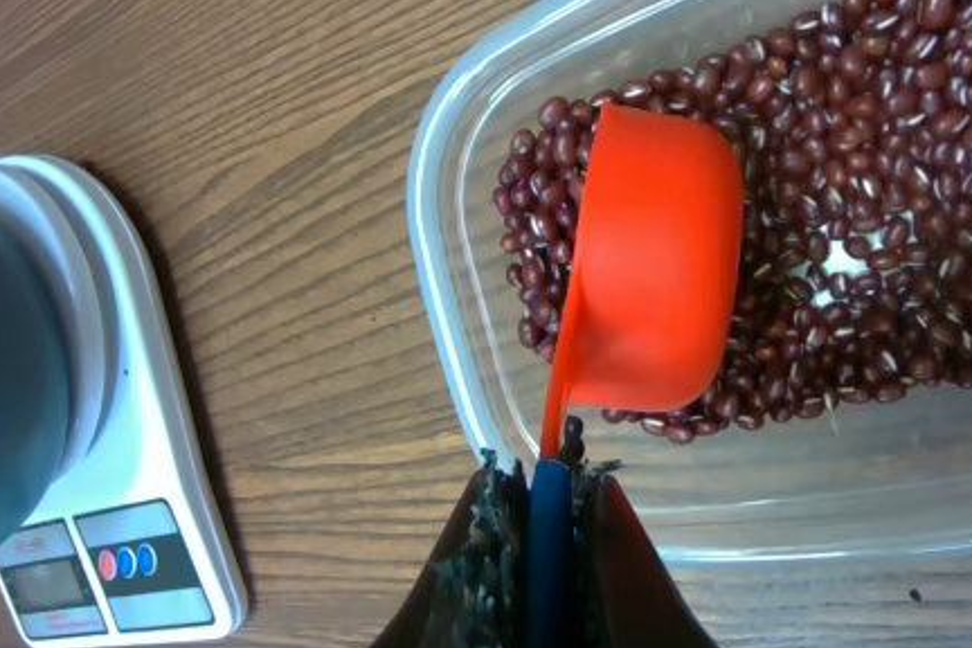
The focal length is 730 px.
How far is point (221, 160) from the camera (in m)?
0.292
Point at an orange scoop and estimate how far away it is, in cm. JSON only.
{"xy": [660, 212], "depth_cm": 13.6}
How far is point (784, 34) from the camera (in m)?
0.164
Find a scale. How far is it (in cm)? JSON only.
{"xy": [115, 565], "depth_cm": 30.9}
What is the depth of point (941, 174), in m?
0.166
